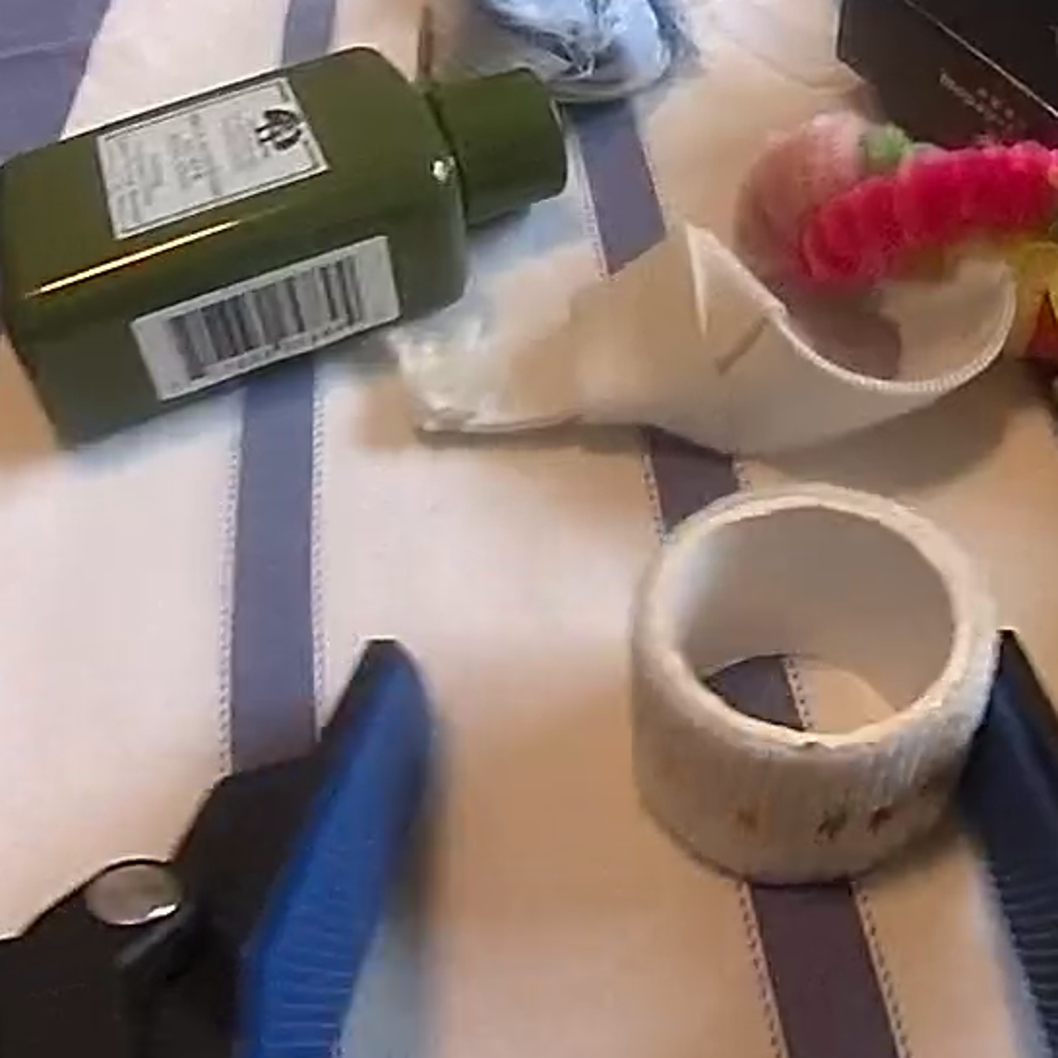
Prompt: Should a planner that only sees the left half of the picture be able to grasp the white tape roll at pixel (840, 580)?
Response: No.

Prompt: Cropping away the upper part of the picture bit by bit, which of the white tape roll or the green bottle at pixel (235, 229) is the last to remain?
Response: The white tape roll.

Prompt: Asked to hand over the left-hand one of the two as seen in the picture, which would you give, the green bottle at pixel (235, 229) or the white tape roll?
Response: The green bottle.

